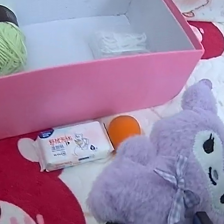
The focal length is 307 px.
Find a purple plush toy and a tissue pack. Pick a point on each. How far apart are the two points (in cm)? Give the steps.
Purple plush toy: at (174, 183), depth ≈ 14.9 cm
Tissue pack: at (72, 147), depth ≈ 34.2 cm
Difference in the image plane ≈ 10.7 cm
Depth difference = 34.2 − 14.9 = 19.3 cm
Distance = √(difference in the image plane² + depth difference²) = √(10.7² + 19.3²) = 22.1 cm
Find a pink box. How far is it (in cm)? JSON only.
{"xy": [72, 89], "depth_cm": 31.2}
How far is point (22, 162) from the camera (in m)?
0.330
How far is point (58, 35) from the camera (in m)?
0.437
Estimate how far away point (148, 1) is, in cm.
43.5
